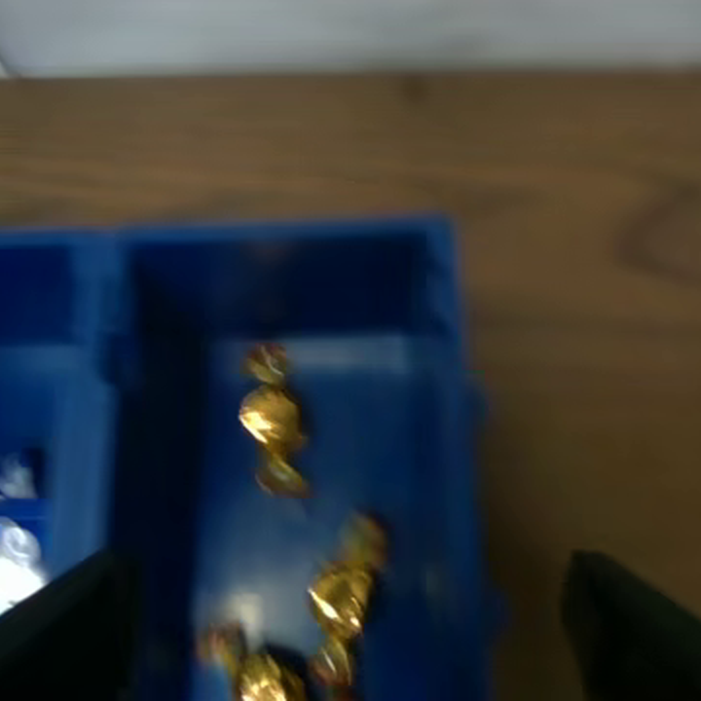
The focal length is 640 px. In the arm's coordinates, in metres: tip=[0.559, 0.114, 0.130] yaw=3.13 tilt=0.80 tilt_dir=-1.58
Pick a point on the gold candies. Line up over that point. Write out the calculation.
Gold candies: pixel (271, 423)
Going straight down, the gripper lands at: (365, 553)
Error right in the image ≈ -0.036 m
Error up in the image ≈ 0.046 m
Image right, in the arm's axes = (cos(yaw), sin(yaw)) = (cos(3.13), sin(3.13)) = (-1.000, 0.012)
Image up, in the arm's axes = (-sin(yaw), cos(yaw)) = (-0.012, -1.000)
Move = error right × image right + error up × image up = -0.036 × (-1.000, 0.012) + 0.046 × (-0.012, -1.000) = (0.035, -0.046) m
Goal = tip + move = (0.559, 0.114) + (0.035, -0.046) = (0.594, 0.068) m
Distance to move = √(0.035² + (-0.046)²) = 0.058 m
Lined up before moving (within 0.02 m)? 0.058 ≥ 0.02, so no
